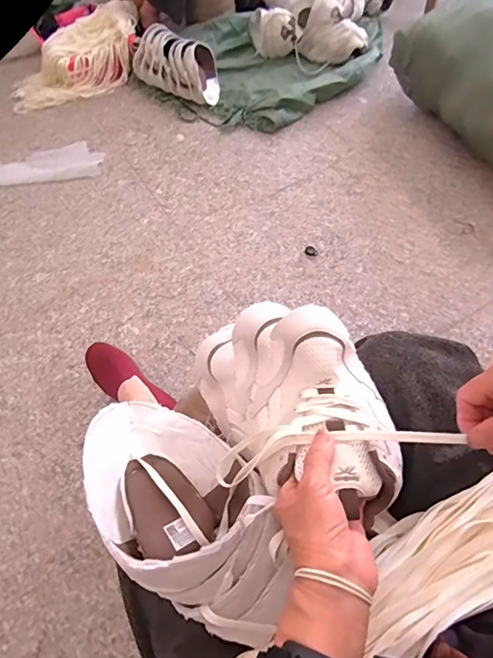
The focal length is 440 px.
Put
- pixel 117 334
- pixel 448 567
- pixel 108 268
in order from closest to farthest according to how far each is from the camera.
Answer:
pixel 448 567 → pixel 117 334 → pixel 108 268

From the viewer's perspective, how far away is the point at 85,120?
1.46 m

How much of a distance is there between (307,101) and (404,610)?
55.06 inches

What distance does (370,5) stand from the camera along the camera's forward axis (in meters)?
1.62

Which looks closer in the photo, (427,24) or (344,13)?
(427,24)

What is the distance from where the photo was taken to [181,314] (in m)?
1.04

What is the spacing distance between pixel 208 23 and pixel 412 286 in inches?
51.11

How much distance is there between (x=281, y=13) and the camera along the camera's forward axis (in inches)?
57.06

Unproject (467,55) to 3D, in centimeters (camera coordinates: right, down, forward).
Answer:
(55.0, -68.2, 108.8)

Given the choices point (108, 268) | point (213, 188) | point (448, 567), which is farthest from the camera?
point (213, 188)

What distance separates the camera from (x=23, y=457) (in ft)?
2.83

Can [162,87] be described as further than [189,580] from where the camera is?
Yes

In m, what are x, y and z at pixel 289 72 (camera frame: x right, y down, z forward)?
(0.151, -0.890, 1.518)

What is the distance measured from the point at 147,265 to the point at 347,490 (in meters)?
0.89

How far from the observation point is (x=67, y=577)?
0.76 meters

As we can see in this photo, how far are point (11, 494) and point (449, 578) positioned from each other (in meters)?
0.78

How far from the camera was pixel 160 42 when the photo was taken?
144.8 cm

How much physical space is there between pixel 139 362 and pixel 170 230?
39.9 cm

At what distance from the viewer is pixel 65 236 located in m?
1.18

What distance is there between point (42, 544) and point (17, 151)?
1166 mm

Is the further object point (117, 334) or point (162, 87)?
point (162, 87)

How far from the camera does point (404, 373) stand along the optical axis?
0.44 metres

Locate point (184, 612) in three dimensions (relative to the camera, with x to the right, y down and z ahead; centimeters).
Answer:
(-5.5, 25.2, 38.9)
